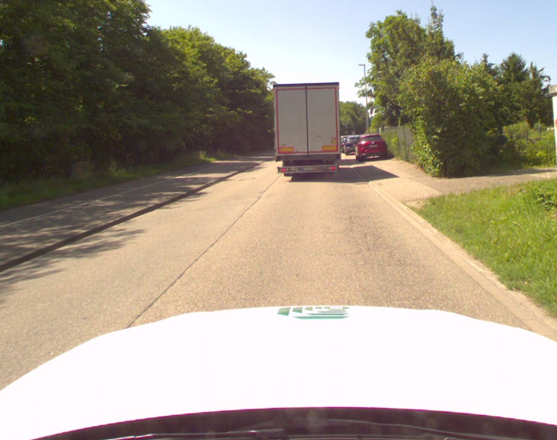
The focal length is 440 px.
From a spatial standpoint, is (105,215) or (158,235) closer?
(158,235)

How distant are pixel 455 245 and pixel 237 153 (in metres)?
47.3

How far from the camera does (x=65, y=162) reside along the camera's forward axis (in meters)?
22.9

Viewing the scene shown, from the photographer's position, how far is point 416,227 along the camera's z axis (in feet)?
25.4

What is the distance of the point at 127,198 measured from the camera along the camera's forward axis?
14747 millimetres

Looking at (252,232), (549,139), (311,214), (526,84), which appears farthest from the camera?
(526,84)

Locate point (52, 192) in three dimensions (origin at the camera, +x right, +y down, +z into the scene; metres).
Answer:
(-7.81, -1.01, 16.03)

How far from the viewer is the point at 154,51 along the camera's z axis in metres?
28.1

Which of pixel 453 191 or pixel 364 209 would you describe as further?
pixel 453 191

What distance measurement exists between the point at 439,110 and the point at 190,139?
29.8 m

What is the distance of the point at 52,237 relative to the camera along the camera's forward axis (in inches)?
349

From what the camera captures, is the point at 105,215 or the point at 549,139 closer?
the point at 105,215

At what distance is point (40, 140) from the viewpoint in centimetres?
1965

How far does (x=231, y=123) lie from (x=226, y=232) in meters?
43.5

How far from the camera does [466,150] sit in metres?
13.9

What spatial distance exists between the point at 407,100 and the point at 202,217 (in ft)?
27.6

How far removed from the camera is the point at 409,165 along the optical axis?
20092 mm

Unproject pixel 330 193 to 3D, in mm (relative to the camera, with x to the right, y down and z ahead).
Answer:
(1520, -777, 12800)

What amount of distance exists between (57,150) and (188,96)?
1217 cm

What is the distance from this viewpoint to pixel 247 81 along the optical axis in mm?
49407

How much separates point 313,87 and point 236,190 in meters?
4.77

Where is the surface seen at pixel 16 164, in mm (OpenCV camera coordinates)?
(-11319, -2473, 19913)

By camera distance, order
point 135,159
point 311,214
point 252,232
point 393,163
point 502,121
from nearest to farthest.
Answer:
point 252,232, point 311,214, point 393,163, point 135,159, point 502,121
